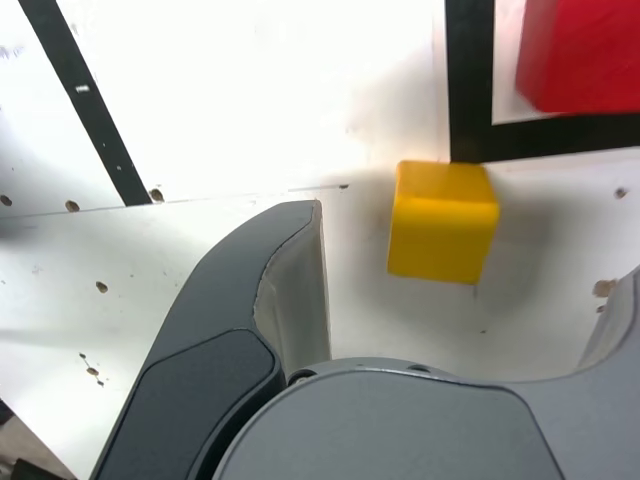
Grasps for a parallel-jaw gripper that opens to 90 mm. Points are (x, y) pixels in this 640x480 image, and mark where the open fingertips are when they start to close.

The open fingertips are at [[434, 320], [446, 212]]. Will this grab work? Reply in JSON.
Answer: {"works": false, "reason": "finger_hits_object"}

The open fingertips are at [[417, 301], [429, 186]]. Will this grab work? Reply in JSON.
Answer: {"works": false, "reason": "finger_hits_object"}

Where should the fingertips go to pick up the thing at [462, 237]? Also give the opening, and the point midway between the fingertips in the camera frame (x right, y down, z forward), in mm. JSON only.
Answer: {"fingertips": [[367, 204], [503, 215]], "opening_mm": 61, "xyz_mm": [54, -14, 179]}

